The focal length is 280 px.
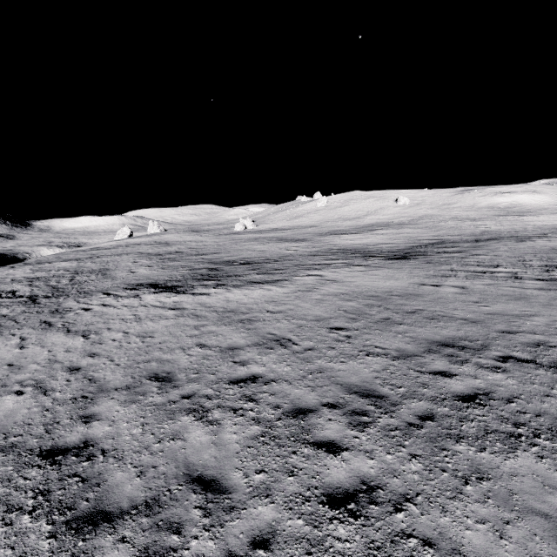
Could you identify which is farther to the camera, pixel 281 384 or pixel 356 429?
pixel 281 384

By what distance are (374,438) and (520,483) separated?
2292 mm

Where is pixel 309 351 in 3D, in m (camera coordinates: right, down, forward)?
(1.04, 2.45, 9.39)

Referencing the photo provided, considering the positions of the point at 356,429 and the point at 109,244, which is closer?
the point at 356,429

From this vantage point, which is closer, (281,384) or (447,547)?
(447,547)

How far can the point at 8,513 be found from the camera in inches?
183

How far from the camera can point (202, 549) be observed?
3.95 metres

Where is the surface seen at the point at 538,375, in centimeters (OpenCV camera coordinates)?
(676, 252, 724)

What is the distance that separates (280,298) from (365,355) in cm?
722

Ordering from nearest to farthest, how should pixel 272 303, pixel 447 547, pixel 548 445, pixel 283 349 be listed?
pixel 447 547 → pixel 548 445 → pixel 283 349 → pixel 272 303

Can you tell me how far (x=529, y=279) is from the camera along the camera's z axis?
15.6 metres

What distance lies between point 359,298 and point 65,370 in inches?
498

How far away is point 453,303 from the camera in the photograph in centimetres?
1284

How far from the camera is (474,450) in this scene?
5211 millimetres

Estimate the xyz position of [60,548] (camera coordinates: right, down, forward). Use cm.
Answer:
(-320, 396, 409)

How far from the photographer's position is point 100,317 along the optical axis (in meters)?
14.5

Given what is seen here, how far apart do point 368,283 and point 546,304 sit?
801cm

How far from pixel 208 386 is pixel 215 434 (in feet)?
6.19

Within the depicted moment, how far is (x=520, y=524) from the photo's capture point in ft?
13.1

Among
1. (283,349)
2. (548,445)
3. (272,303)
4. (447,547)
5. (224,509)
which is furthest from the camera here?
(272,303)

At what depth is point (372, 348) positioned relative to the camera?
364 inches

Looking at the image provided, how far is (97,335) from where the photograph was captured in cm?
1209

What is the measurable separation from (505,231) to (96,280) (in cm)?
4864
